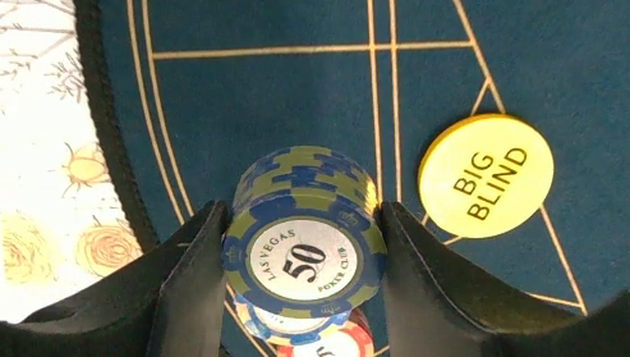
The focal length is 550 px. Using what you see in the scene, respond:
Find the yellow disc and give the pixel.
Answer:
(486, 175)

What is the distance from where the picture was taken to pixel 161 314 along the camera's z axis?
0.080 meters

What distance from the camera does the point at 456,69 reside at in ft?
0.620

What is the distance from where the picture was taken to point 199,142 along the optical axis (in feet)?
0.648

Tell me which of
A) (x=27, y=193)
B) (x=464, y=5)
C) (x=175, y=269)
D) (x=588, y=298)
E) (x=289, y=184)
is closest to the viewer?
(x=175, y=269)

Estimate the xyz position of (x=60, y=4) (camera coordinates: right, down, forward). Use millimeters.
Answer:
(-83, -57, 175)

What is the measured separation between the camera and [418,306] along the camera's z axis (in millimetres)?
99

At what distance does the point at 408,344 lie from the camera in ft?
0.361

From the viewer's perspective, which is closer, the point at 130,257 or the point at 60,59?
the point at 60,59

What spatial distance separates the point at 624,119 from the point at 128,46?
0.180 m

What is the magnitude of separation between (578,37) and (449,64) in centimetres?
4.5

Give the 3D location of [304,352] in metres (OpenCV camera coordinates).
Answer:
(-0.004, 0.070, 0.229)

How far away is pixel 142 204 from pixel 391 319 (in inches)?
4.64

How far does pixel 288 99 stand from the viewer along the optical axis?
0.627 feet

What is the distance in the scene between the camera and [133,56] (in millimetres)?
181

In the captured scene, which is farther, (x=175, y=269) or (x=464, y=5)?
(x=464, y=5)

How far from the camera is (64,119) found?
0.195 metres

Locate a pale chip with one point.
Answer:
(279, 321)

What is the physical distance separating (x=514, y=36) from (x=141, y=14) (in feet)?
0.410
